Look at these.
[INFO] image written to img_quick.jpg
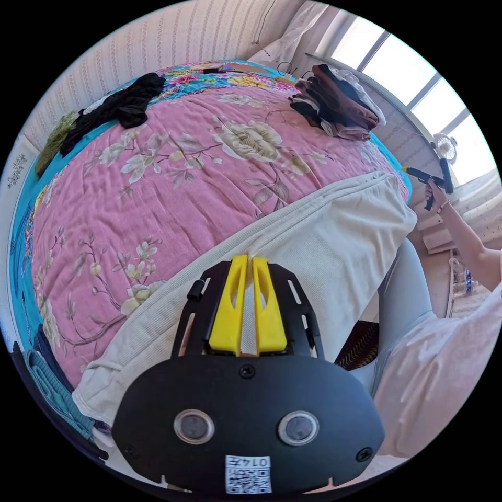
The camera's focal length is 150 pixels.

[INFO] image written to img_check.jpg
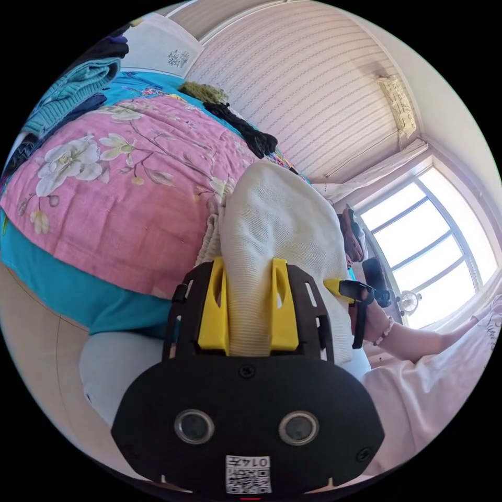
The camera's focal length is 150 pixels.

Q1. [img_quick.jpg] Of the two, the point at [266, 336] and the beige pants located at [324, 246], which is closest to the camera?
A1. the point at [266, 336]

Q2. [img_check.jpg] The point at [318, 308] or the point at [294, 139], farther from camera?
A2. The point at [294, 139] sits farther back.

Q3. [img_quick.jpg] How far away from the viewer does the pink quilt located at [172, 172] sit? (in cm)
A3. Roughly 23.7 centimetres from the viewpoint.

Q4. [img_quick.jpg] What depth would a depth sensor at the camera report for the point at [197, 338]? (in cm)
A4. Its depth is about 6.1 centimetres.

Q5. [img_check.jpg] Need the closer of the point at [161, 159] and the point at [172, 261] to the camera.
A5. It's the point at [172, 261].

